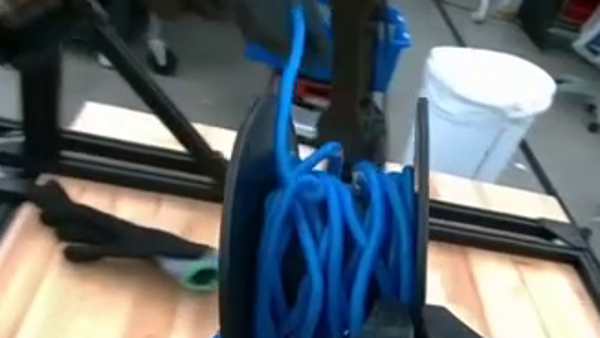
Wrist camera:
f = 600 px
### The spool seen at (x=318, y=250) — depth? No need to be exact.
11 centimetres

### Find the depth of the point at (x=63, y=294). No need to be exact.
59 centimetres

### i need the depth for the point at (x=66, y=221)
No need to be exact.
65 centimetres

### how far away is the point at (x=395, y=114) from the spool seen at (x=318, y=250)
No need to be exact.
276 centimetres

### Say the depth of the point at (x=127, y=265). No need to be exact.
64 centimetres

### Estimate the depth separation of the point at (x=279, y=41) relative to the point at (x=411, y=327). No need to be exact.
8 centimetres

